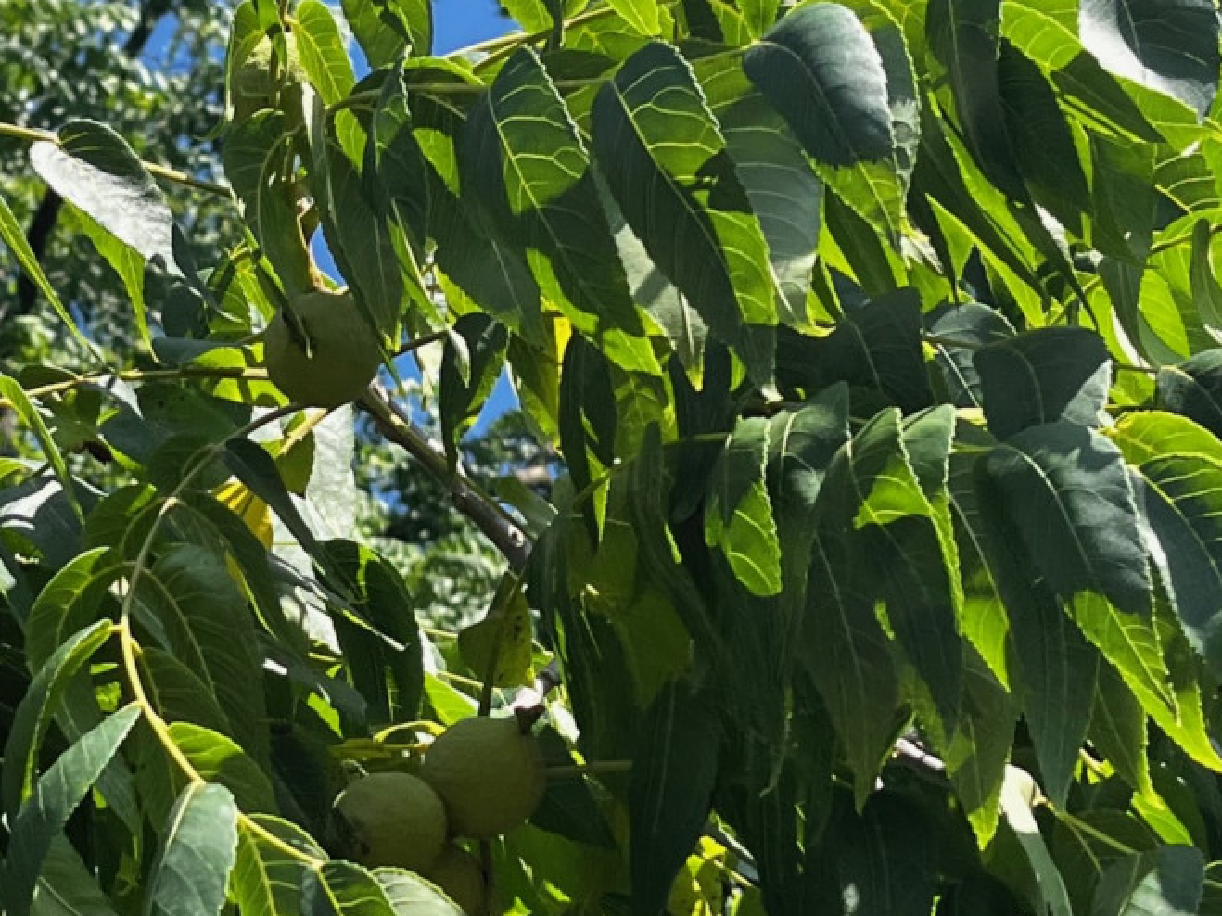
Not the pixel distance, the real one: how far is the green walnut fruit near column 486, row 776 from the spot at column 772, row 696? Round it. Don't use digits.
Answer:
eighteen centimetres
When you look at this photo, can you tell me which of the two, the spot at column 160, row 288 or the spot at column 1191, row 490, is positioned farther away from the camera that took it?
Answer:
the spot at column 160, row 288
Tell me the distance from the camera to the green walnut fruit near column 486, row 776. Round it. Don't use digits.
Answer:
one hundred forty-nine centimetres
